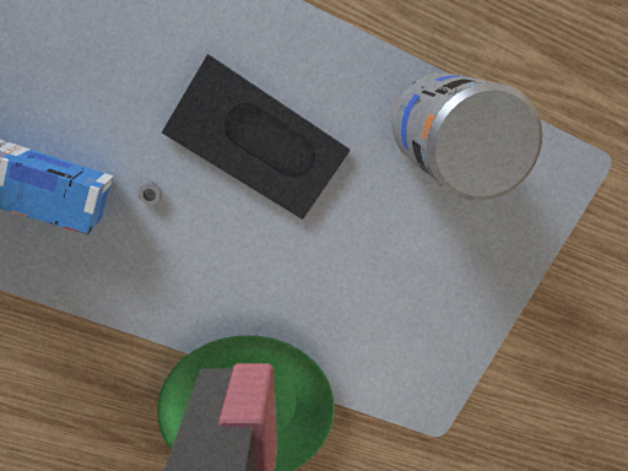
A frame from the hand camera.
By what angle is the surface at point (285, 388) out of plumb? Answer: 89 deg
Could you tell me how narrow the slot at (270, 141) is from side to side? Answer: 34mm
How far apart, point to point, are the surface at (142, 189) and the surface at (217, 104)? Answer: 90mm
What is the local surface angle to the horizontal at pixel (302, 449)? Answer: 21 deg
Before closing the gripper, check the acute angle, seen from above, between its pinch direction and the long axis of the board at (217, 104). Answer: 34 deg
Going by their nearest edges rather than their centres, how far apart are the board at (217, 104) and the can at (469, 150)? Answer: 36mm
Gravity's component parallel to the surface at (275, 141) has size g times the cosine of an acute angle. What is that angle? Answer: 90 deg
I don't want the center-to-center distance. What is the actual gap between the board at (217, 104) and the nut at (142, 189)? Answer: 39mm
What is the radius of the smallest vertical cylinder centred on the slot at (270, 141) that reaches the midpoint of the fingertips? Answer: 41mm
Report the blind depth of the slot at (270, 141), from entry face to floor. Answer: 6mm
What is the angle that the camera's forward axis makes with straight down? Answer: 20 deg
